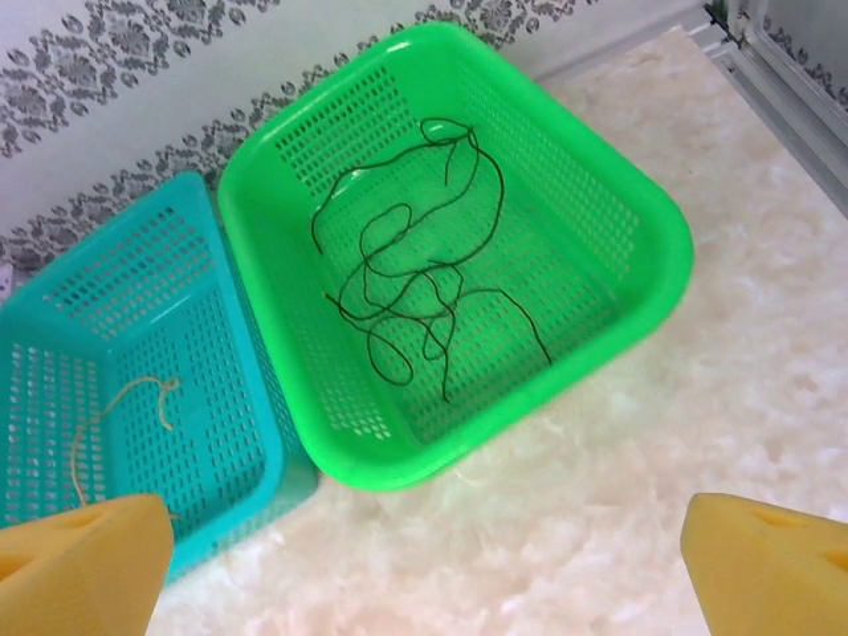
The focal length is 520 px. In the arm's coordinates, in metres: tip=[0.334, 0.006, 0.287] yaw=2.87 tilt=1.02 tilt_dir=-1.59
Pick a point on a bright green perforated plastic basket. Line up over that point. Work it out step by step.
Bright green perforated plastic basket: at (590, 248)
Going straight down, the gripper lands at: (596, 587)
Error right in the image ~ 0.036 m
Error up in the image ~ 0.231 m
Image right, in the arm's axes = (cos(yaw), sin(yaw)) = (cos(2.87), sin(2.87)) = (-0.963, 0.268)
Image up, in the arm's axes = (-sin(yaw), cos(yaw)) = (-0.268, -0.963)
Move = error right * image right + error up * image up = 0.036 * (-0.963, 0.268) + 0.231 * (-0.268, -0.963) = (-0.097, -0.213) m
New position = tip + move = (0.334, 0.006) + (-0.097, -0.213) = (0.237, -0.207) m
Distance to move = sqrt((-0.097)**2 + (-0.213)**2) = 0.234 m
Lined up already (within 0.02 m)? 0.234 >= 0.02, so no
